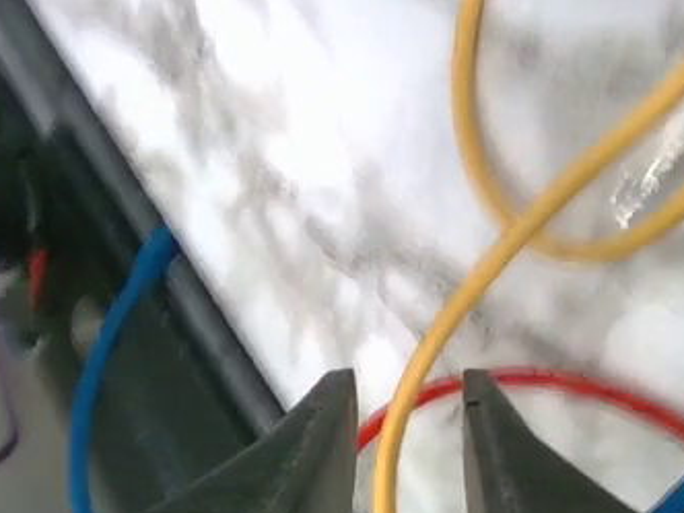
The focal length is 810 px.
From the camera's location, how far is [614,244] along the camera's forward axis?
0.210 meters

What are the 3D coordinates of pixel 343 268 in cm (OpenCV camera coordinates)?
(0.1, 0.5, 29.7)

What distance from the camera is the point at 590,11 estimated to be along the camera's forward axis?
0.213 metres

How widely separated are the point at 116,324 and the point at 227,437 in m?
0.088

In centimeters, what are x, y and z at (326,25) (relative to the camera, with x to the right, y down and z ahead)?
(-0.5, -8.1, 28.9)

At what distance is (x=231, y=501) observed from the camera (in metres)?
0.087

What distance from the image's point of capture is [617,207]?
0.699ft

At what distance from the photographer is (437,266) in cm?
26.2

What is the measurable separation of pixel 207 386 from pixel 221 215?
0.260 ft

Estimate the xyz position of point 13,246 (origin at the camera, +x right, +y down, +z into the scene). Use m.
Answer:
(-0.168, -0.005, 0.439)

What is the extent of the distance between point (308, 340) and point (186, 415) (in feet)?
0.324

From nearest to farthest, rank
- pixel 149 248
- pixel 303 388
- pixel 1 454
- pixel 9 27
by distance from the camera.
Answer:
pixel 303 388 → pixel 149 248 → pixel 9 27 → pixel 1 454

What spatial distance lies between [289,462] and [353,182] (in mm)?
196

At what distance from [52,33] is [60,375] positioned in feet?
0.601

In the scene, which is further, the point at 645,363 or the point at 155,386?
the point at 155,386

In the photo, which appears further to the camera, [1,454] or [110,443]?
[1,454]

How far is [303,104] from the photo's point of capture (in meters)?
0.302

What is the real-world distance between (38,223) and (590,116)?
31.9 cm

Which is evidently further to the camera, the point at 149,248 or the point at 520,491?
the point at 149,248

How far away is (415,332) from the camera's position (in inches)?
10.76

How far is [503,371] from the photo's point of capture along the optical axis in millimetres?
246

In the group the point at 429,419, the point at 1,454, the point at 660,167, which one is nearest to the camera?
the point at 660,167

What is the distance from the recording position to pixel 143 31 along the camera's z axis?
0.376m
